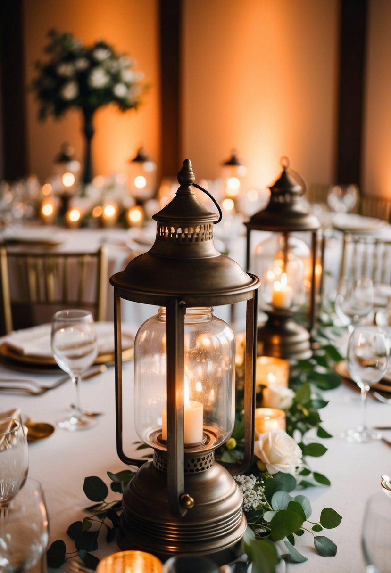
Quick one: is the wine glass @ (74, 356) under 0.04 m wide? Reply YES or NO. NO.
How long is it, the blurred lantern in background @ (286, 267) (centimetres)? 35.6 cm.
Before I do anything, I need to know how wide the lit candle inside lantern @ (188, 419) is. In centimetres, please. 5.2 cm.
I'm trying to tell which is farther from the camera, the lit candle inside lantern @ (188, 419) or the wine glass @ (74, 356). The wine glass.
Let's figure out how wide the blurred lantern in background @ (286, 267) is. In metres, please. 0.132 m.
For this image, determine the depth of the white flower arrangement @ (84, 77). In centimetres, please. 375.7 cm.
